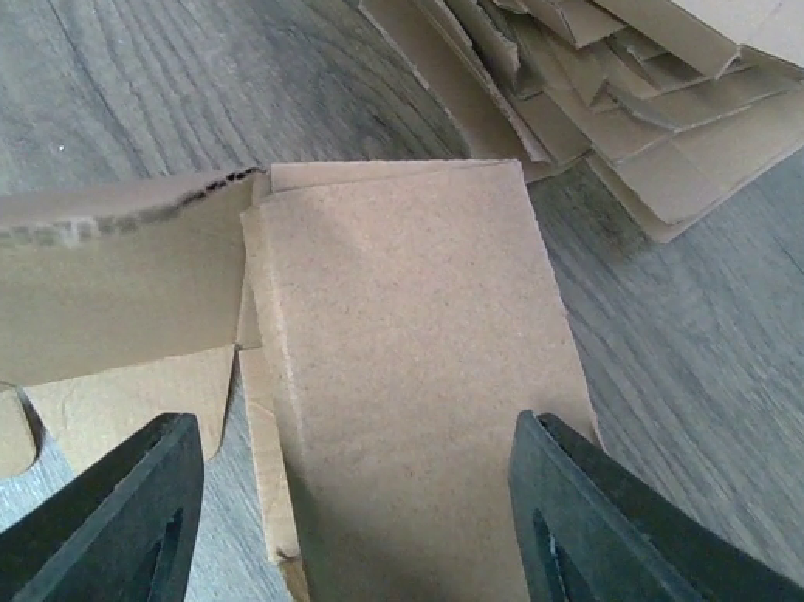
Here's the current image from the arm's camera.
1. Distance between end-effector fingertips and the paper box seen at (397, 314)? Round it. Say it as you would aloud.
Two centimetres
